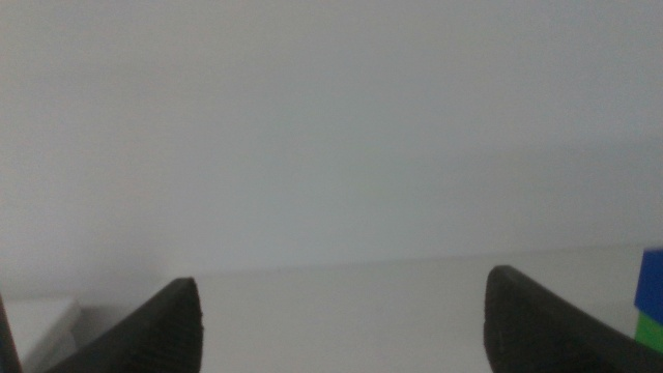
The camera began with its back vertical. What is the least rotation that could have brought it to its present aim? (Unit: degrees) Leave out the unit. 19
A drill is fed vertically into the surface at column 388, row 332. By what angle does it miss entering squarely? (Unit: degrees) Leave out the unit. 0
